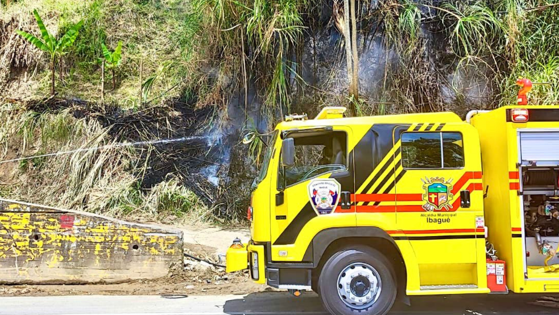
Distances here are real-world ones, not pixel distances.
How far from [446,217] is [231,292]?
3.81 m

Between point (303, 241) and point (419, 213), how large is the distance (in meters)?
1.42

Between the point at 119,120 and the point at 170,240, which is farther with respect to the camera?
the point at 119,120

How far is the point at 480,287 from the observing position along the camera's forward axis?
5.86m

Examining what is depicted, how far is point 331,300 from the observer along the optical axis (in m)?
5.85

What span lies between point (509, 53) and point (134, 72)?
11065 mm

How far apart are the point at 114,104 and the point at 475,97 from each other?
32.8 feet

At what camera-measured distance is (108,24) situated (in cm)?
1691

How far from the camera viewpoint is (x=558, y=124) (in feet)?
19.4

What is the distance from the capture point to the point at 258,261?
6.07 meters

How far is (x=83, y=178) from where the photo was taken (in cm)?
1298

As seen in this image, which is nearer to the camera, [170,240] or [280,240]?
[280,240]

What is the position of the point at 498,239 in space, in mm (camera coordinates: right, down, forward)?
(2681, 1005, 6078)

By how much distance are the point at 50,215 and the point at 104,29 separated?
9858 mm

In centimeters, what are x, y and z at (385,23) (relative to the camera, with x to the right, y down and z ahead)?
(266, -337, 1247)

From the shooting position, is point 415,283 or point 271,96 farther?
point 271,96

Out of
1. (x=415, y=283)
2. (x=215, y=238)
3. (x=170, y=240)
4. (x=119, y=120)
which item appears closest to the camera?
(x=415, y=283)

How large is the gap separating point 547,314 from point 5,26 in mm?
16469

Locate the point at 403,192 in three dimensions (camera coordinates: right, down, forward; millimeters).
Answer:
(1481, 422, 5926)

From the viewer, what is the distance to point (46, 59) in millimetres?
15734

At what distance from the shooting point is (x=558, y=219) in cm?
622

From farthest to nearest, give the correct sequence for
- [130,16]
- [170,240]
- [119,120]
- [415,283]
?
[130,16] > [119,120] > [170,240] > [415,283]

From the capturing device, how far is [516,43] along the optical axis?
1191 centimetres
